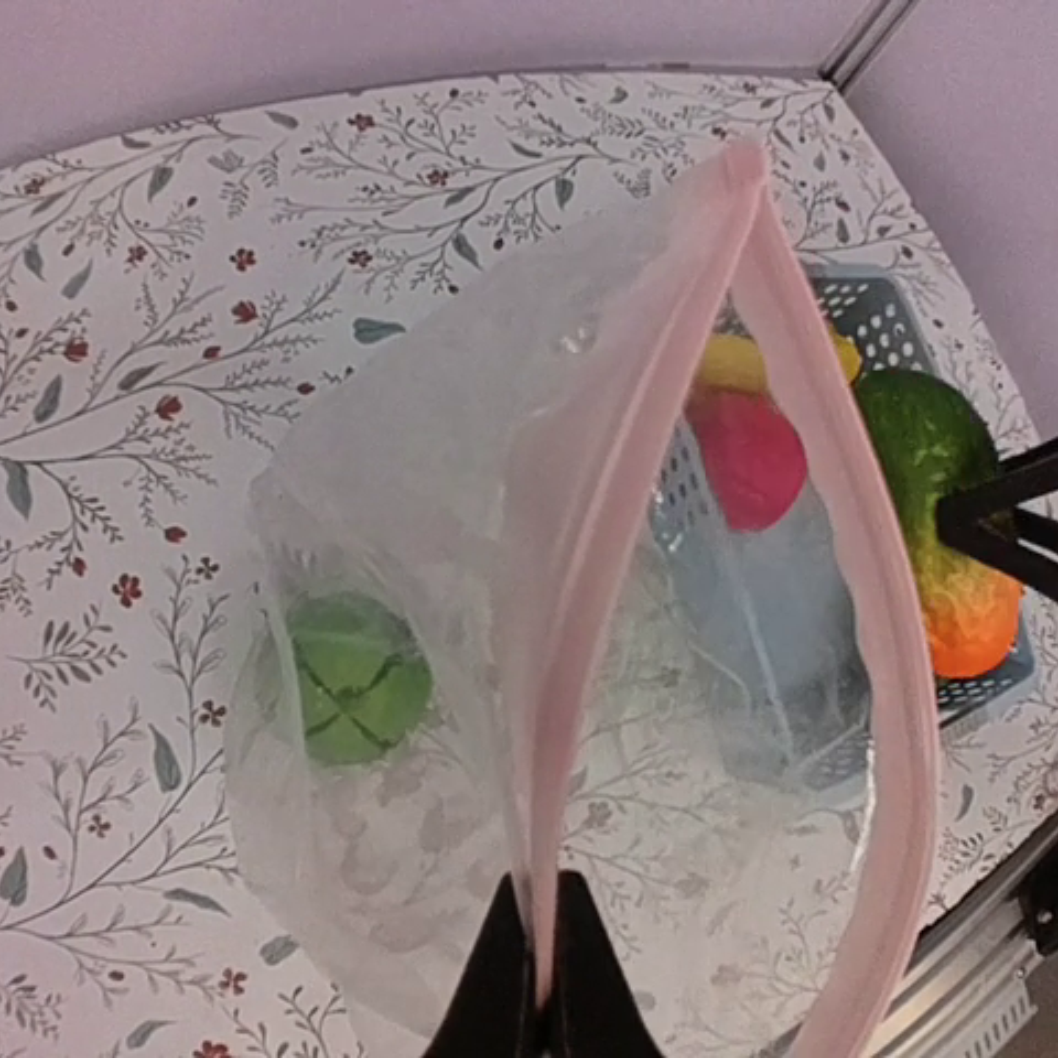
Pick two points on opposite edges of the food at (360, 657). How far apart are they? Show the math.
Actual size ≈ 8.6 cm
Opposite edges: (351, 594), (375, 760)
Size in the image = √((375 − 351)² + (760 − 594)²) = 168 px
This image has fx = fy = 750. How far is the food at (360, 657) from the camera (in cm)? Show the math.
Distance from the camera = focal length × actual size ÷ size in the image = 750 × 8.6 ÷ 168 = 38.4 cm
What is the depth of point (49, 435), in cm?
36.1
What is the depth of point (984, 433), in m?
0.247
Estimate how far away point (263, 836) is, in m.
0.335
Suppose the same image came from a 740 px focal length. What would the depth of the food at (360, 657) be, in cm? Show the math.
Distance from the camera = focal length × actual size ÷ size in the image = 740 × 8.6 ÷ 168 = 37.9 cm
